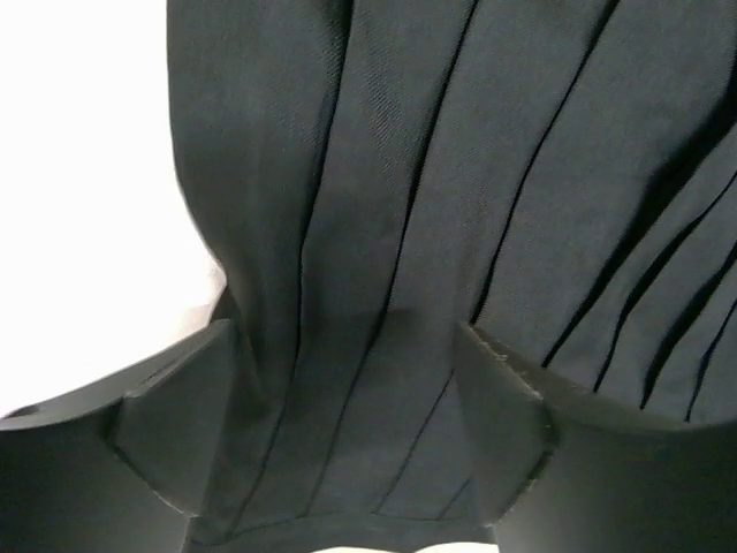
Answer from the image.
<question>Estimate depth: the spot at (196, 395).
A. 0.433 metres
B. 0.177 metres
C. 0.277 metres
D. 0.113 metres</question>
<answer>D</answer>
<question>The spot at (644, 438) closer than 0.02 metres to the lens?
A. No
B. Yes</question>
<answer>A</answer>
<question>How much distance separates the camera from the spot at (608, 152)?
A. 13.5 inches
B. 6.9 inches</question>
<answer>B</answer>
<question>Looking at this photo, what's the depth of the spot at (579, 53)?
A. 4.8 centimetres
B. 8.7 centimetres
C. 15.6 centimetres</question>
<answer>C</answer>
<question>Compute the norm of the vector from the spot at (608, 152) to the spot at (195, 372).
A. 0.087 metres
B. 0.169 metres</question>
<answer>B</answer>
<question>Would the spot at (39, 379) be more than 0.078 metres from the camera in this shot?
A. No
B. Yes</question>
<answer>B</answer>
